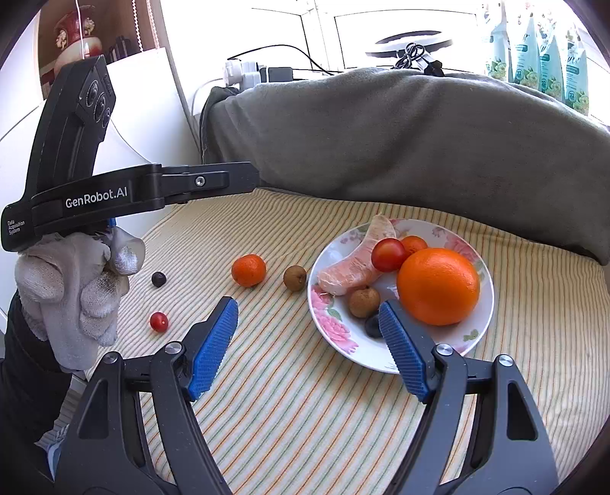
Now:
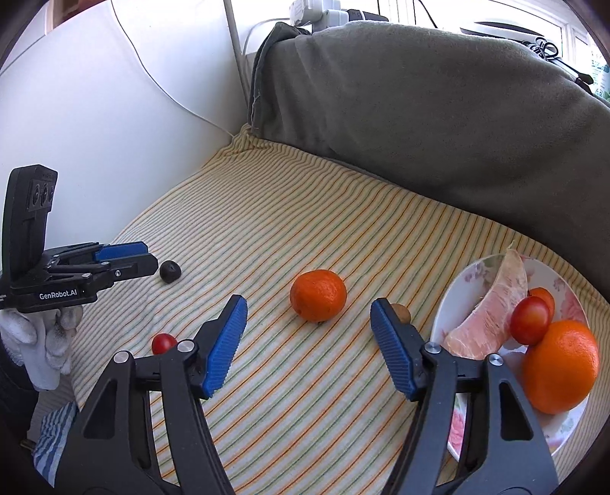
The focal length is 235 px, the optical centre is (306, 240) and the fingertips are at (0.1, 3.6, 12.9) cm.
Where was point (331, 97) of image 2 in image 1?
[253, 143]
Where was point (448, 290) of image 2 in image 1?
[324, 249]
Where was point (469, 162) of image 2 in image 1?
[350, 166]
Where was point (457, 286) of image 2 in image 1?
[333, 246]
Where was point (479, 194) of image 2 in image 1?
[368, 186]
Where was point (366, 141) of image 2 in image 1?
[282, 170]
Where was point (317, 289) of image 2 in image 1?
[244, 264]
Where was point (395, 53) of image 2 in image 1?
[283, 105]
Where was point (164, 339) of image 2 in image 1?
[159, 314]
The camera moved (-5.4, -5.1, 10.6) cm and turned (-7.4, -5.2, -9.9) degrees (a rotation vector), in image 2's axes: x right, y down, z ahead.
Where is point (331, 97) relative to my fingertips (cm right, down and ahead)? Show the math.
Match in image 1: (253, 143)
Lens distortion: too large to triangulate
Depth by eye ≈ 24.9 cm
Right of the camera ≈ 3.0 cm
Down from the camera ≈ -17.6 cm
Offset = (right, down, depth) − fingertips = (3.0, -17.6, 24.9) − (0.1, 3.6, 12.9) = (2.9, -21.2, 12.0) cm
Between the fingers? no
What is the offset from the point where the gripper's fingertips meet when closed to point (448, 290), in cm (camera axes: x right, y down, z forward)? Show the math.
Match in image 1: (324, 249)
Lens distortion: too large to triangulate
Depth by eye ≈ 13.5 cm
Right of the camera ≈ 9.5 cm
Down from the camera ≈ 3.4 cm
Offset = (right, down, depth) − fingertips = (9.5, 3.4, 13.5) − (0.1, 3.6, 12.9) = (9.4, -0.2, 0.6) cm
Between the fingers? no
